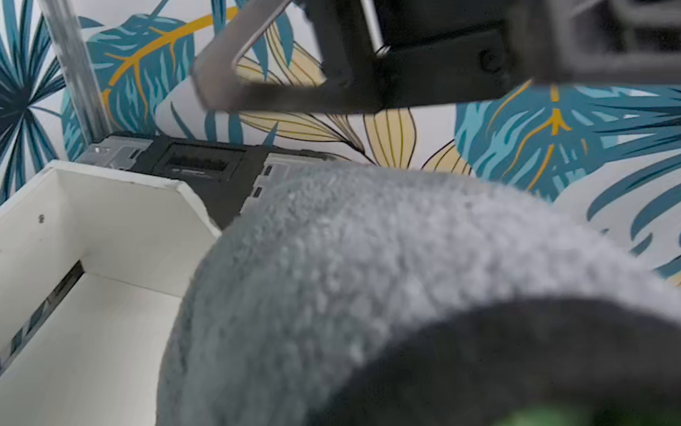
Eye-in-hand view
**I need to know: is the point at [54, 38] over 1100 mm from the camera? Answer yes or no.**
no

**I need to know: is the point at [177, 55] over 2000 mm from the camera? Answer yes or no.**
no

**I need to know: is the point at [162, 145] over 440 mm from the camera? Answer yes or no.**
yes

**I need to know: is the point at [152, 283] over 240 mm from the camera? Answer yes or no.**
yes

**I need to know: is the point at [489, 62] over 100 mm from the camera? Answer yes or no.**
yes

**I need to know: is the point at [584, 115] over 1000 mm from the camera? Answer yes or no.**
no

